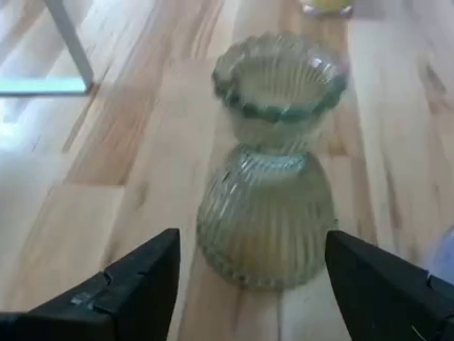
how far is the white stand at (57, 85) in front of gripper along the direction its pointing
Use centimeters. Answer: 16
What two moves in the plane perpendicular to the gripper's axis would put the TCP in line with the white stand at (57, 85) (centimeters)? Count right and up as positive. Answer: [-13, 4]
